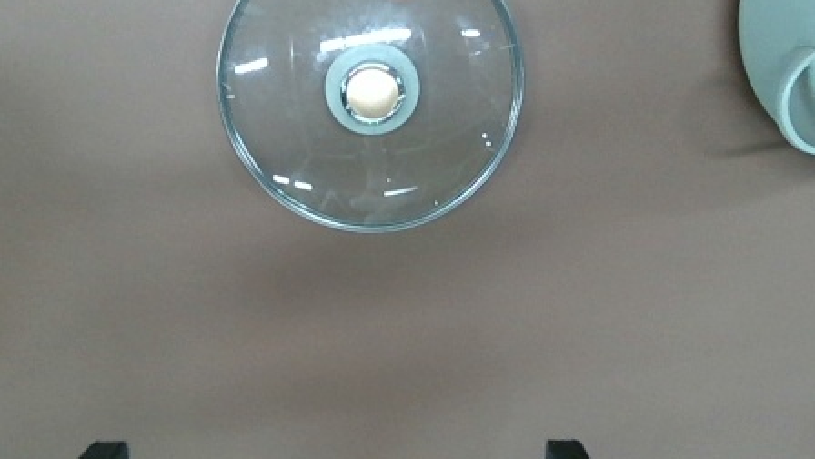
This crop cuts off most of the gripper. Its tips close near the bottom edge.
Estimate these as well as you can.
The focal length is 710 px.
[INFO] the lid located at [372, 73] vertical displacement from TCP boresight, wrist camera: up by 11 cm
